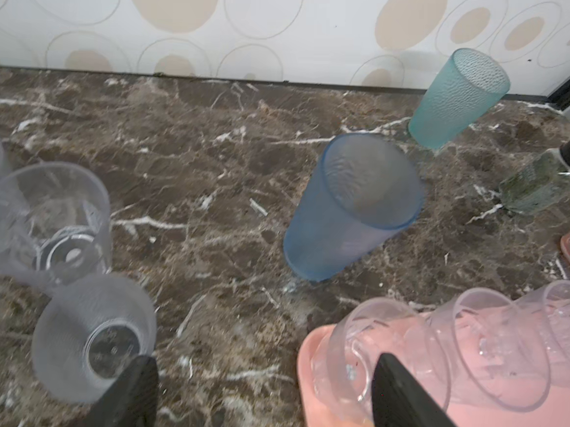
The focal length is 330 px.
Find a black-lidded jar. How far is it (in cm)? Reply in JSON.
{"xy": [550, 176], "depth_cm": 41.0}
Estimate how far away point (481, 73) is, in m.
0.436
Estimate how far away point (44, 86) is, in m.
0.397
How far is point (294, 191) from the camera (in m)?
0.402
